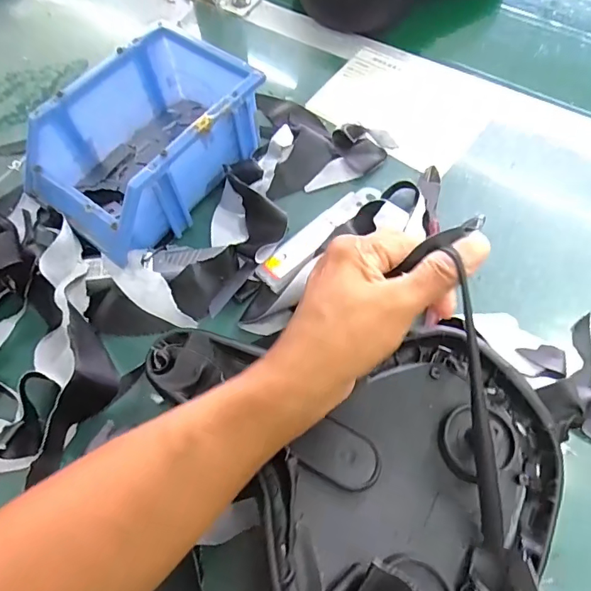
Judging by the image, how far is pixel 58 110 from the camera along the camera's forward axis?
0.365 m

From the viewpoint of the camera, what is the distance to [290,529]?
23.7 centimetres

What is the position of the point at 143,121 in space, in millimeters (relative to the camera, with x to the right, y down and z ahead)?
(-143, -163, 437)

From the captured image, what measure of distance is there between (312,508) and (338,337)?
0.100 meters

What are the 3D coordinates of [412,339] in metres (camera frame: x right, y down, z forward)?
(0.069, 0.026, 0.274)

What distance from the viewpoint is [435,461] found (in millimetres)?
263

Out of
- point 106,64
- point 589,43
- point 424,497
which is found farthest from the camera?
point 589,43

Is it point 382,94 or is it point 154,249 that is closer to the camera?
point 154,249

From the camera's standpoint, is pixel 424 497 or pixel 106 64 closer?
pixel 424 497

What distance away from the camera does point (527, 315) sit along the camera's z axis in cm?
34.7

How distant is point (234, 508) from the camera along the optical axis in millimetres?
287

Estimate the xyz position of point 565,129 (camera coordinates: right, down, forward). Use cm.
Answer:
(25.2, -15.5, 43.3)

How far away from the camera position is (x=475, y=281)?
0.358 m

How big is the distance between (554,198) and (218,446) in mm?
355

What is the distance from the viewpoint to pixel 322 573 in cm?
23.0

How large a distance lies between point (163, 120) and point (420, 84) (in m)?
0.254

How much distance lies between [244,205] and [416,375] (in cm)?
20.0

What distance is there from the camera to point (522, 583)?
236 millimetres

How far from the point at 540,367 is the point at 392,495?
149mm

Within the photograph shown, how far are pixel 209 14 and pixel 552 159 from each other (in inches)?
16.10

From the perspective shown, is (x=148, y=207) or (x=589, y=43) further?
(x=589, y=43)

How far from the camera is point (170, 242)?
38.0 centimetres

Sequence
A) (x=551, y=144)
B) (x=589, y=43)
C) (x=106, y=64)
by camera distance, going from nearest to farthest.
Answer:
(x=106, y=64), (x=551, y=144), (x=589, y=43)
